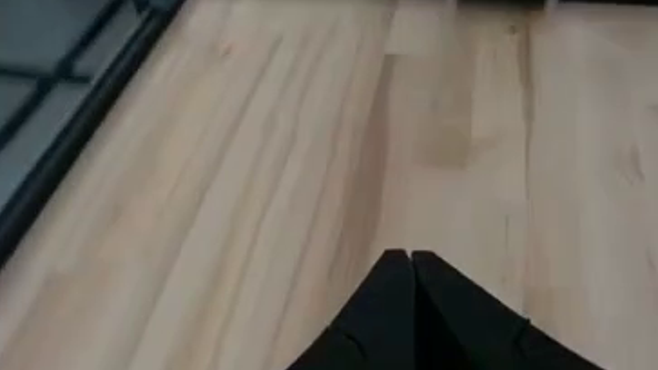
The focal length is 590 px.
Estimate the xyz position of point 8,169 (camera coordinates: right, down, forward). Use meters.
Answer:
(-0.943, -0.046, 1.770)

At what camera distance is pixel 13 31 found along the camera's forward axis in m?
2.273

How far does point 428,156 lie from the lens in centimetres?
49.3

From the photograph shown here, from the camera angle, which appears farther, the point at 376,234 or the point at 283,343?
the point at 376,234

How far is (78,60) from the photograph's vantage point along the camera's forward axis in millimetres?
2111

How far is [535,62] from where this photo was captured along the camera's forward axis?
564 millimetres

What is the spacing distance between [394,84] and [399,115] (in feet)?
0.142

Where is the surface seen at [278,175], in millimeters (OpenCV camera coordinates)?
(-42, -8, 495)

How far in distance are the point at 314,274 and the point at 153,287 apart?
0.386 ft

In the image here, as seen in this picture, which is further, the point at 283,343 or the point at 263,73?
the point at 263,73

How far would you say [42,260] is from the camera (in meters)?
0.459

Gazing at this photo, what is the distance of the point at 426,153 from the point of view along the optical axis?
497 millimetres

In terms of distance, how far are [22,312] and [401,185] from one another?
0.295 metres

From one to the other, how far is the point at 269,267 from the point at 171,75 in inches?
10.41

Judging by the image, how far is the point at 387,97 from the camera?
0.548m

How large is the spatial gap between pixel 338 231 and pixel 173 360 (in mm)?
148

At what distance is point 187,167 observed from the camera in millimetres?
511

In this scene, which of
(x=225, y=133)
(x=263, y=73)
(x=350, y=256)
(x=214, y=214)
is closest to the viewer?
(x=350, y=256)

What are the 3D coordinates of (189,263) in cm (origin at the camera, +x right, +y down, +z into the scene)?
(-10.3, 5.9, 44.3)

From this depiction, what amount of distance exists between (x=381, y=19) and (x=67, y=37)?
6.294 feet

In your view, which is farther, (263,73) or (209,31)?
(209,31)

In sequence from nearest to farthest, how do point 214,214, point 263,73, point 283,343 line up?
point 283,343 < point 214,214 < point 263,73

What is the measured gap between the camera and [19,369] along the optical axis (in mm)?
399
